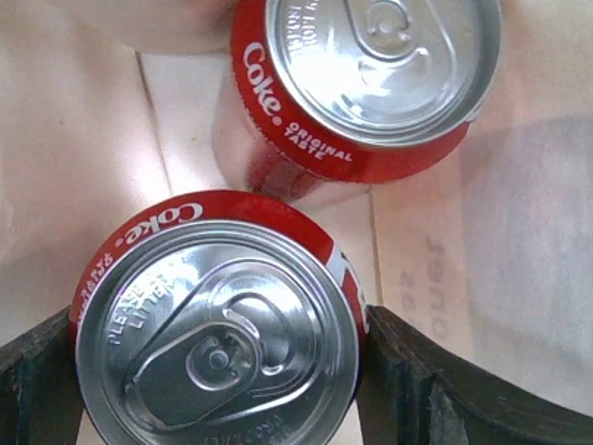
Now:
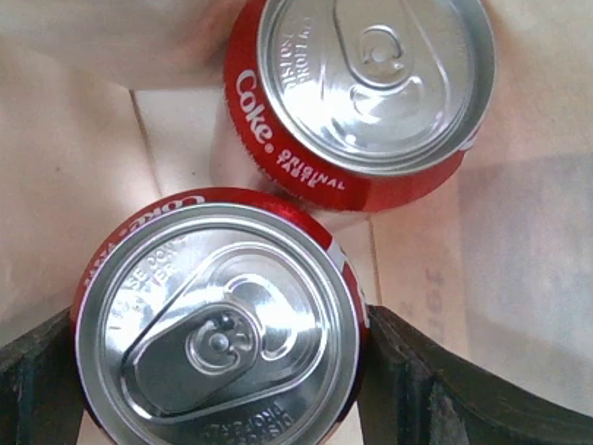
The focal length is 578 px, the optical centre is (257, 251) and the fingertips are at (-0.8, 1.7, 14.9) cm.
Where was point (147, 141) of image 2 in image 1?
[151, 104]
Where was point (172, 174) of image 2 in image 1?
[175, 139]
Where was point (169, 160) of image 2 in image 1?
[172, 124]
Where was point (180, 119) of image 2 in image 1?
[186, 85]
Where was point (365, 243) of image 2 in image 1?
[365, 215]
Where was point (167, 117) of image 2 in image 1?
[173, 82]
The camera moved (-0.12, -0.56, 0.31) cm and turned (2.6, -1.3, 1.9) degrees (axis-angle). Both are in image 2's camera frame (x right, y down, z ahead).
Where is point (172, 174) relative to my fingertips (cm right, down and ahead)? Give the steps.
Match in image 1: (175, 139)
Lens distortion: too large to triangulate
Depth by eye ≈ 21.5 cm
Right of the camera = (x − centre x) × depth / focal length = (172 − 257) × 21.5 / 578 = -3.2 cm
Down from the camera = (y − centre y) × depth / focal length = (174 − 251) × 21.5 / 578 = -2.9 cm
Offset = (right, down, depth) − fingertips = (-3.2, -2.9, 21.5) − (-0.8, 1.7, 14.9) = (-2.4, -4.6, 6.6) cm
Would closing now pinch that exact spot? no
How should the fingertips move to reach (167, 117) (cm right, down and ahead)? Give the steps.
Match in image 1: (173, 82)
Lens distortion: too large to triangulate
Depth by eye ≈ 21.5 cm
Right of the camera = (x − centre x) × depth / focal length = (167 − 257) × 21.5 / 578 = -3.3 cm
Down from the camera = (y − centre y) × depth / focal length = (117 − 251) × 21.5 / 578 = -5.0 cm
Offset = (right, down, depth) − fingertips = (-3.3, -5.0, 21.5) − (-0.8, 1.7, 14.9) = (-2.5, -6.7, 6.6) cm
Would closing now pinch that exact spot? no
